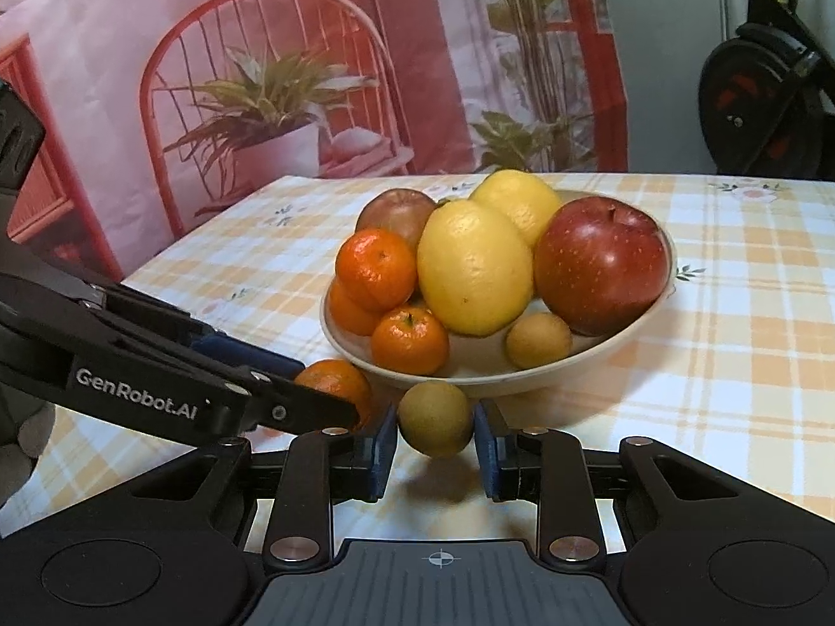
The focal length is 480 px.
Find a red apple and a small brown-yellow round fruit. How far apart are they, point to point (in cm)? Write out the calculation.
Red apple: pixel (600, 254), depth ≈ 18.4 cm
Small brown-yellow round fruit: pixel (434, 412), depth ≈ 14.0 cm
Difference across the image ≈ 8.5 cm
Depth difference = 18.4 - 14.0 = 4.4 cm
Straight-line distance = sqrt(difference across the image^2 + depth difference^2) = sqrt(8.5^2 + 4.4^2) = 9.6 cm
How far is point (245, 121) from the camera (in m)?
0.655
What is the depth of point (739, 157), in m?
1.092
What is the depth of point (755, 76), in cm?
90.4
